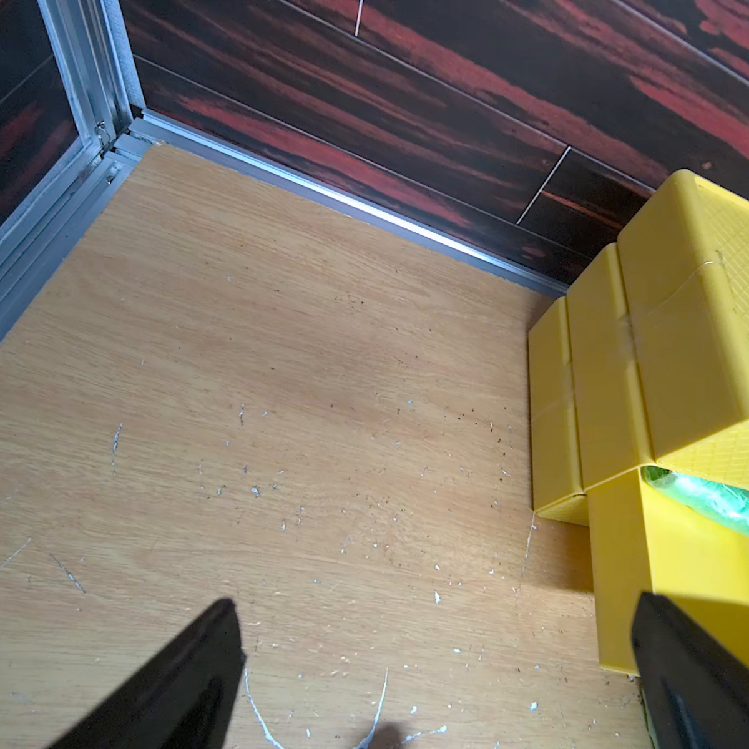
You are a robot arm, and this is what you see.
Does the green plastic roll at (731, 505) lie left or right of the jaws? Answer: right
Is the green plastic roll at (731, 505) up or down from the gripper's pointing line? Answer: down
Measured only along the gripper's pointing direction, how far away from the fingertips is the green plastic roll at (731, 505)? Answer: roughly 19.8 centimetres
